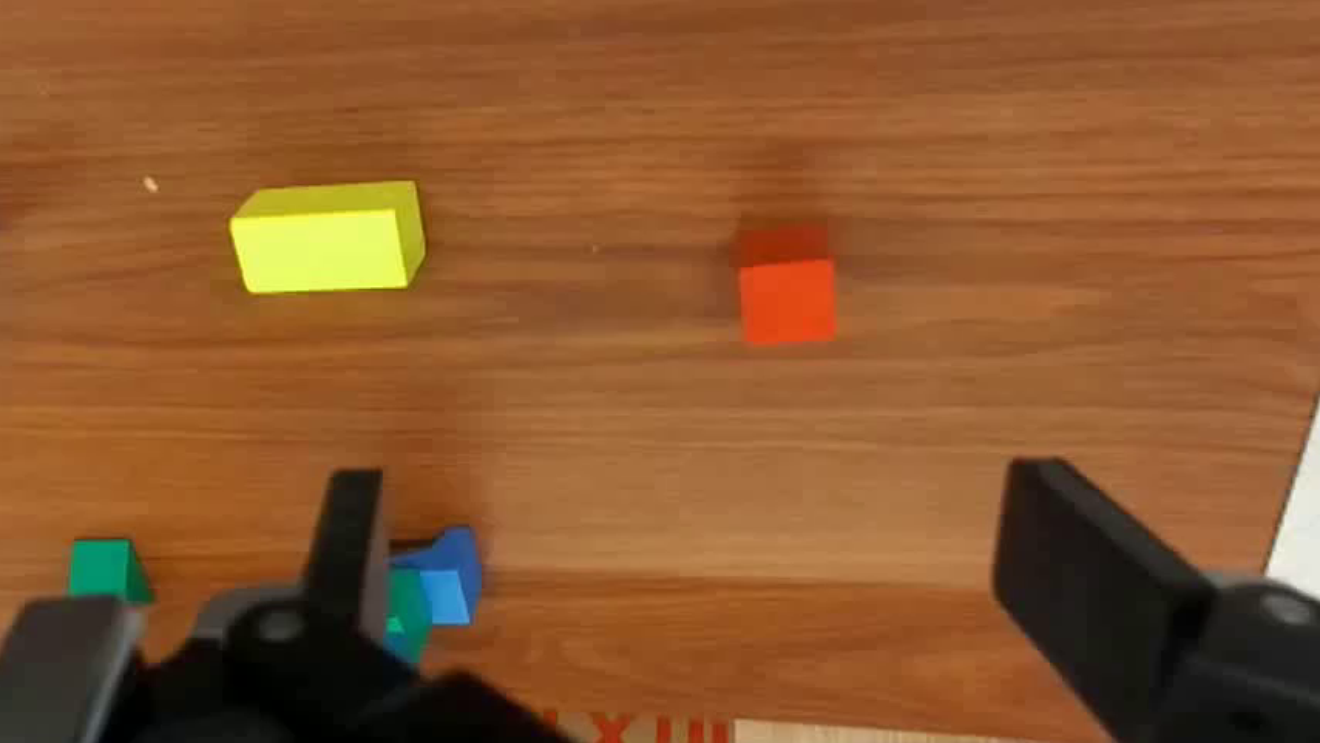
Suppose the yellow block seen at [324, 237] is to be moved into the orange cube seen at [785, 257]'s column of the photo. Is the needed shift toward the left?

No

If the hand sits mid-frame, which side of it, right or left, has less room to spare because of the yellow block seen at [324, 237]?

Left

